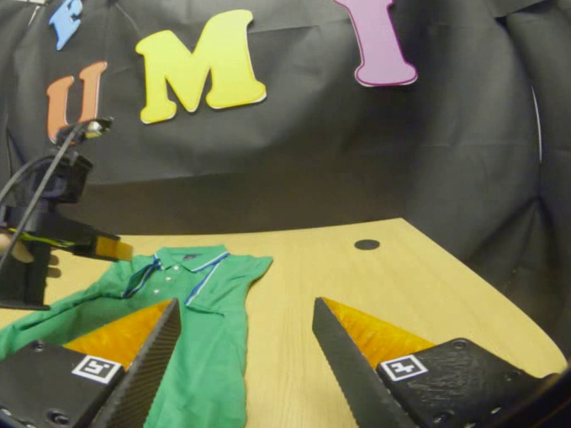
What distance is the collar at (182,260) from the camera at? Give it in inches. No need to be exact. 20
Which would the camera see as farther away: the surface at (249,41) or the surface at (145,155)? surface at (145,155)
How far off is the surface at (220,79) from whoever took this picture? Give it in inches. No need to be exact. 22
I'd like to know the distance between the collar at (182,260) and the surface at (149,60). Give it in inches. No need to be exact. 24
How far does the camera sit from the surface at (155,159)? Give it in inches. No need to be exact. 24
Work out how far the surface at (149,60) is from the camera's viewpoint. Give it in inches. No need to be exact. 22
